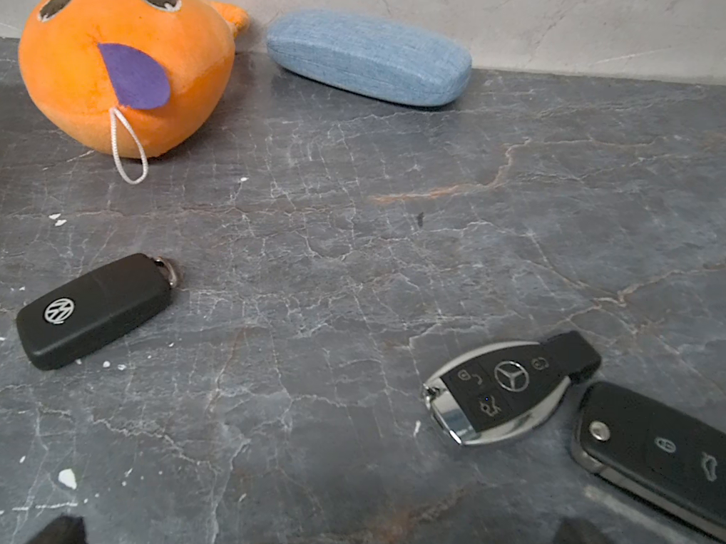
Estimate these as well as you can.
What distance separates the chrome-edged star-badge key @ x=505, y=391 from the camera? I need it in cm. 18.1 cm.
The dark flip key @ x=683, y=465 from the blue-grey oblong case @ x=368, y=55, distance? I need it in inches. 10.6 in or so.
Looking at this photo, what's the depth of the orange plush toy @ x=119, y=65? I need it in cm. Depth: 23.6 cm.
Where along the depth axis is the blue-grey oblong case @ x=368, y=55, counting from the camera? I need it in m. It's roughly 0.324 m from the lens.
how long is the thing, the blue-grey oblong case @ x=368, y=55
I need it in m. I'd guess 0.153 m.
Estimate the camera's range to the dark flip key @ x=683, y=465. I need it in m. The camera is 0.162 m from the dark flip key @ x=683, y=465.
